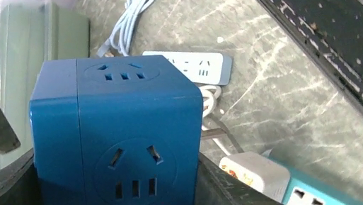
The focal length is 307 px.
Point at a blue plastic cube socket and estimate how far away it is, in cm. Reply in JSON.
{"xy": [120, 148], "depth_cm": 10.5}
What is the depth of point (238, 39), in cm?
43.6
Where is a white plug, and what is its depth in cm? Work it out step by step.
Location: (255, 173)
Edges: (228, 156), (286, 187)
Span in the image = √((286 - 228)² + (187 - 156)²) = 66 px
Physical span ≈ 7.1 cm
Depth = focal length × physical span / span in the image = 307 × 7.1 / 66 = 33.0 cm
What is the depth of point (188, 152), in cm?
11.0
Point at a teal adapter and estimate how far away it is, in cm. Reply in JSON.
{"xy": [313, 201], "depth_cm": 32.3}
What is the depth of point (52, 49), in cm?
66.1
